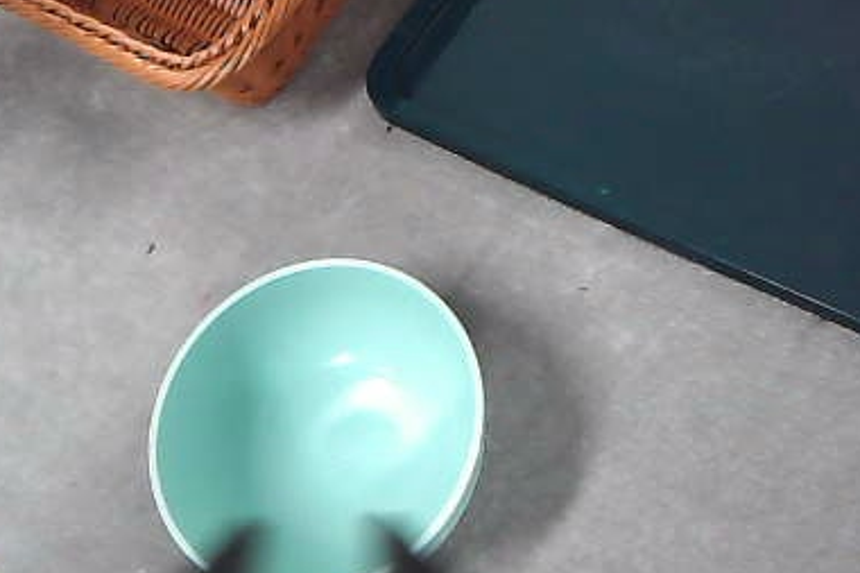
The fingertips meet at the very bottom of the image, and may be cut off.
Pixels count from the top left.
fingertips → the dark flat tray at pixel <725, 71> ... 34.2 centimeters
